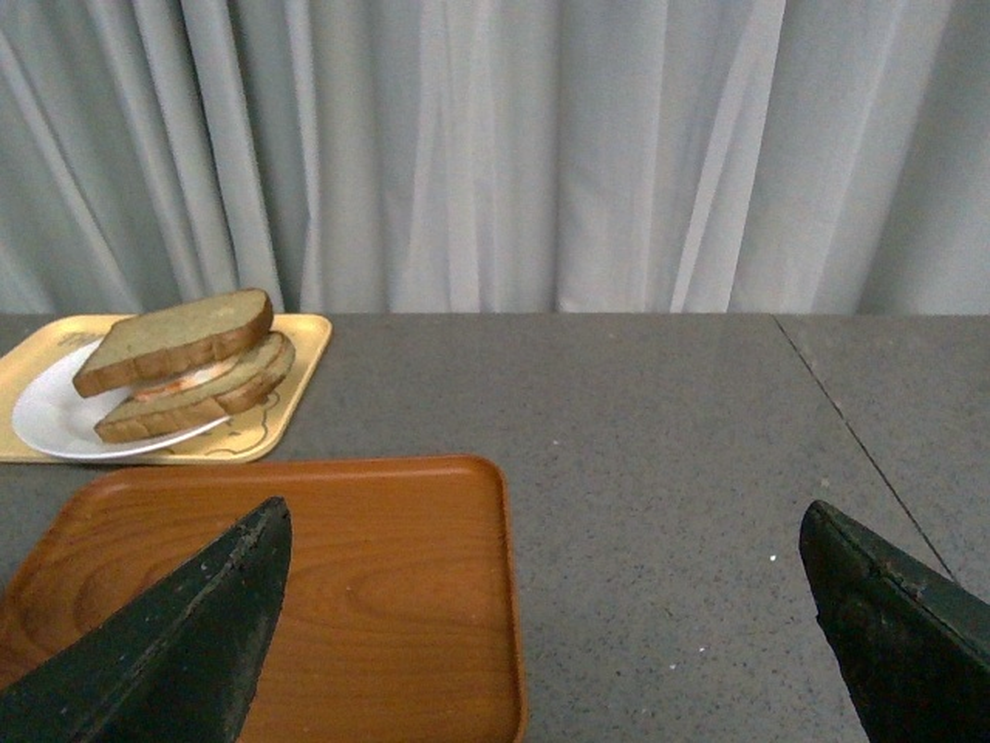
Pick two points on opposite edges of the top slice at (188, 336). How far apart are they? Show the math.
Physical size ≈ 14.2 cm
Edge pixels: (85, 362), (273, 316)
Size in pixels = sqrt((273 - 85)^2 + (362 - 316)^2) = 194 px
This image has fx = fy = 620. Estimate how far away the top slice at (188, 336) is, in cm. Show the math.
Depth = focal length * physical size / size in pixels = 620 * 14.2 / 194 = 45.4 cm
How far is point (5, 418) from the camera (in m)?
0.531
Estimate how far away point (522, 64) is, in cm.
55.8
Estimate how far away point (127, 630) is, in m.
0.068
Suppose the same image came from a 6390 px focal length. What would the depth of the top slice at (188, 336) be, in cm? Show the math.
Depth = focal length * physical size / size in pixels = 6390 * 14.2 / 194 = 467.7 cm
